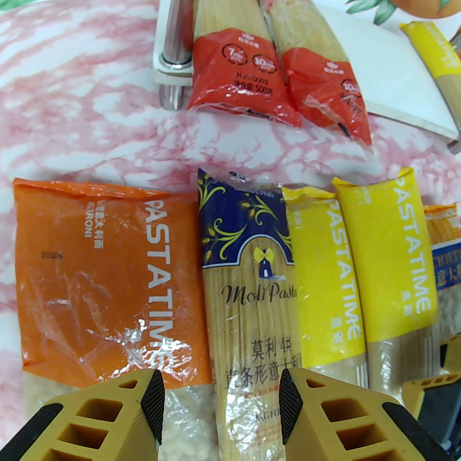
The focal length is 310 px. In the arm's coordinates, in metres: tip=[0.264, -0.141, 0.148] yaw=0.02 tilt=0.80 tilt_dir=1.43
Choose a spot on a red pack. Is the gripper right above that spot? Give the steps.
Red pack: at (237, 77)
Where the gripper would land: (178, 349)
Gap right in the image ≈ 0.028 m
Gap up in the image ≈ 0.170 m
Image right, in the arm's axes = (cos(yaw), sin(yaw)) = (cos(0.02), sin(0.02)) = (1.000, 0.020)
Image up, in the arm's axes = (-sin(yaw), cos(yaw)) = (-0.020, 1.000)
Move = gap right × image right + gap up × image up = 0.028 × (1.000, 0.020) + 0.170 × (-0.020, 1.000) = (0.025, 0.171) m
Target = tip + move = (0.264, -0.141) + (0.025, 0.171) = (0.289, 0.030) m
Distance to move = √(0.025² + 0.171²) = 0.173 m
Lined up (within 0.02 m)? 0.173 ≥ 0.02, so no
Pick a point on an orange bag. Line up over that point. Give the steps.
Orange bag: at (109, 287)
Where the gripper would land: (178, 349)
Gap right in the image ≈ -0.045 m
Gap up in the image ≈ 0.039 m
Image right, in the arm's axes = (cos(yaw), sin(yaw)) = (cos(0.02), sin(0.02)) = (1.000, 0.020)
Image up, in the arm's axes = (-sin(yaw), cos(yaw)) = (-0.020, 1.000)
Move = gap right × image right + gap up × image up = -0.045 × (1.000, 0.020) + 0.039 × (-0.020, 1.000) = (-0.046, 0.038) m
Target = tip + move = (0.264, -0.141) + (-0.046, 0.038) = (0.218, -0.103) m
Distance to move = √((-0.046)² + 0.038²) = 0.060 m
Lined up to begin with (within 0.02 m)? 0.060 ≥ 0.02, so no
